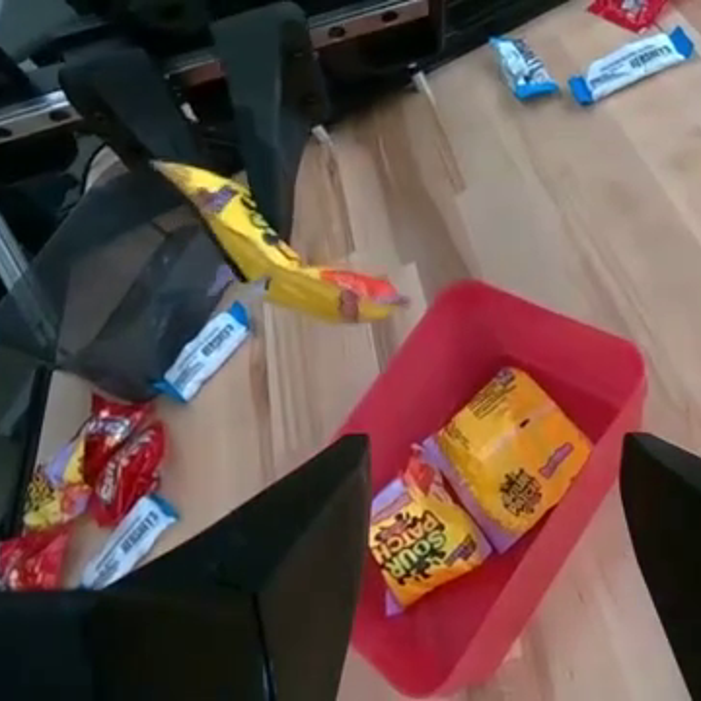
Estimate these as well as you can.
To centre the red packet near x=129, y=470 in the shot, which way should the camera pan, right or left?
left
If a sideways scanning beam hits the yellow candy packet near x=310, y=291 after the red packet near x=129, y=470, is it travelling toward the right or left?
right
If you crop this photo a little at a time from the top edge, which of the yellow candy packet near x=310, y=291 or the red packet near x=129, y=470 gets cut off first?
the yellow candy packet
